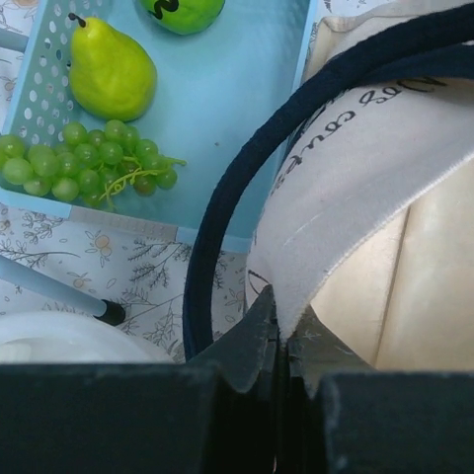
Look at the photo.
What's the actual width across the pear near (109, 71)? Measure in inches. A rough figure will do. 3
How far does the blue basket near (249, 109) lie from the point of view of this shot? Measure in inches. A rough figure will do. 16
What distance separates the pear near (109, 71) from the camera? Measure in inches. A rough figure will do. 13
